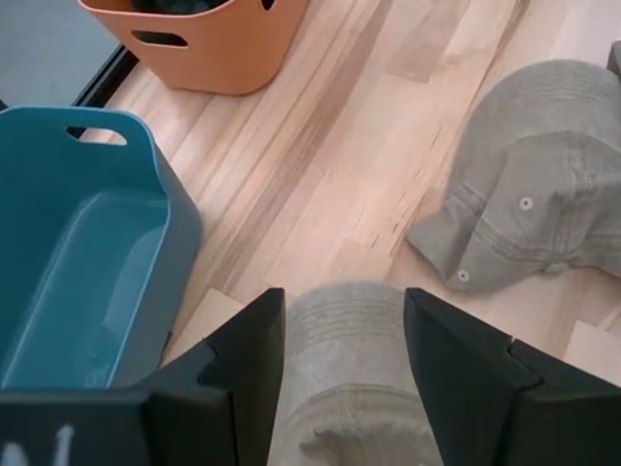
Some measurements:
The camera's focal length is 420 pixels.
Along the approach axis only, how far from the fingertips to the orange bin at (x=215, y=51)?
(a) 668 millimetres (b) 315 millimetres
b
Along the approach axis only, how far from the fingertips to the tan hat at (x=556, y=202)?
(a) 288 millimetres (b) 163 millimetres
b
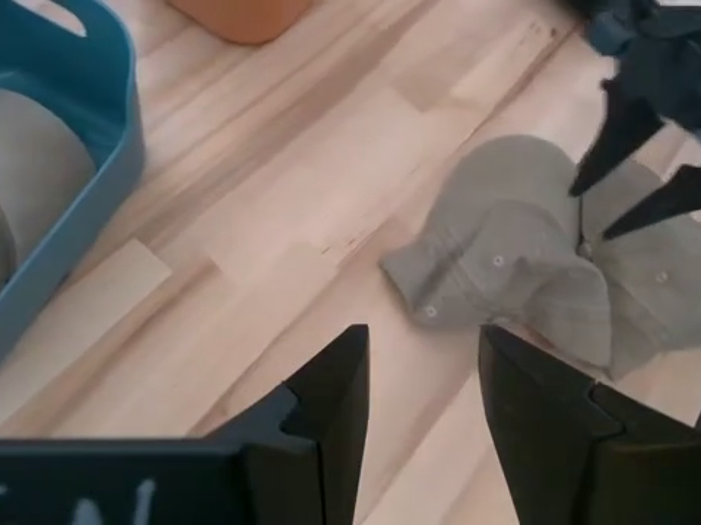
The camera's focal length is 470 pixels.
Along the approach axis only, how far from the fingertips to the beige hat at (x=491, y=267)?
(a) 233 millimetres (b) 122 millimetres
a
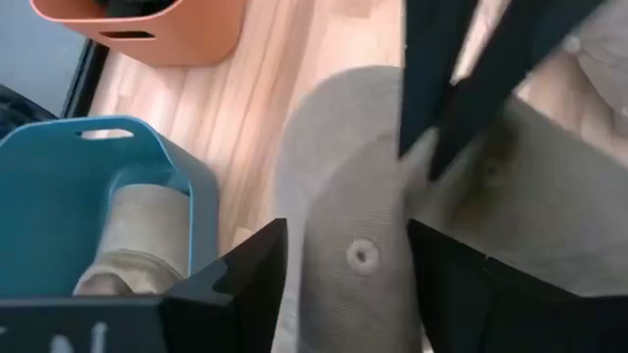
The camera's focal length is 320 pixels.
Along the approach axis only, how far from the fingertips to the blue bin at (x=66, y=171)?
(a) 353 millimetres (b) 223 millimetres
b
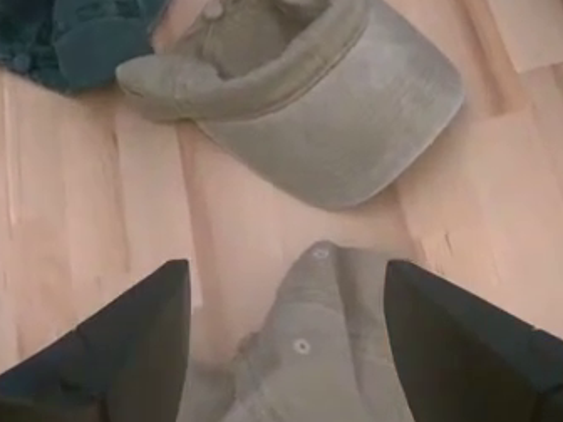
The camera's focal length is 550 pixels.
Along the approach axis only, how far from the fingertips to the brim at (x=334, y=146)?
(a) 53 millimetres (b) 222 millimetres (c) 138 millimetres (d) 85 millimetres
b
